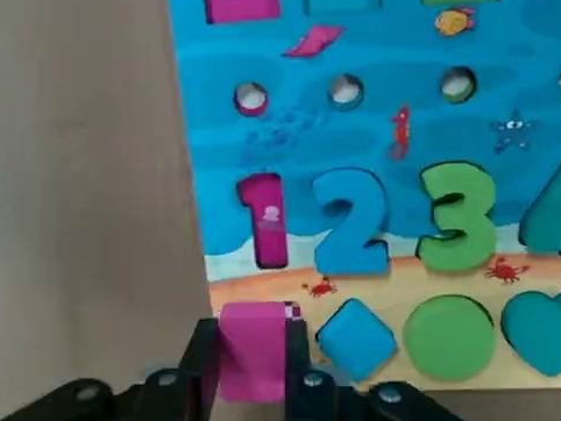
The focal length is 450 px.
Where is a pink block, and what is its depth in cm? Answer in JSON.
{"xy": [250, 327], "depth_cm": 14.3}
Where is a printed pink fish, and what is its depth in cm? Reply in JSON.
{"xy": [320, 36], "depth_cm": 13.7}
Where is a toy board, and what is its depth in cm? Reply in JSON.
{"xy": [413, 94], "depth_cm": 13.9}
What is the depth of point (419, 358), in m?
0.168
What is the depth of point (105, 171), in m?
0.173
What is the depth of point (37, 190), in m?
0.177
